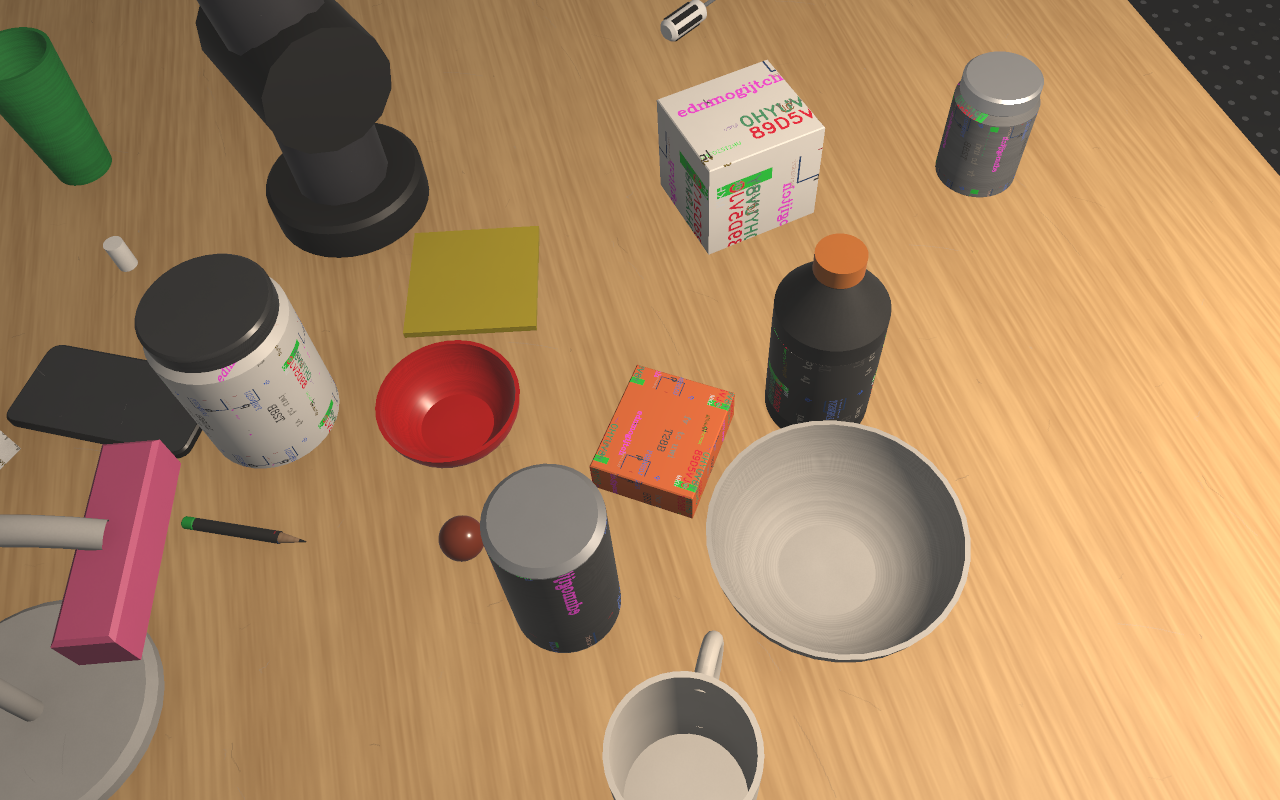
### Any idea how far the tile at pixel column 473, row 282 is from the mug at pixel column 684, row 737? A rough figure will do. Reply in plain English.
Around 368 mm, point to point.

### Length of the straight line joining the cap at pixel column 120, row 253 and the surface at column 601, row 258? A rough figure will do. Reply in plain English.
About 369 mm, straight-line.

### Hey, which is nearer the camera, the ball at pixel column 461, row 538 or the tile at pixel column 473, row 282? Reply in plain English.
I'd say the ball.

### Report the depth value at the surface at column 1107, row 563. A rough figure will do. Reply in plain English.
I'd say 617 mm.

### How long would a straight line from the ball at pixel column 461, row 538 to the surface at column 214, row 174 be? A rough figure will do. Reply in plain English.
They're about 430 mm apart.

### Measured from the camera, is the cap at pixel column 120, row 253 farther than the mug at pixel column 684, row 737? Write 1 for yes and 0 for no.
1

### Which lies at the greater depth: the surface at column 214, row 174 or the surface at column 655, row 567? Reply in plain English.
The surface at column 214, row 174 lies farther out.

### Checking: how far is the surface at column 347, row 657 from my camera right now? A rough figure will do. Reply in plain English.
Its depth is about 610 mm.

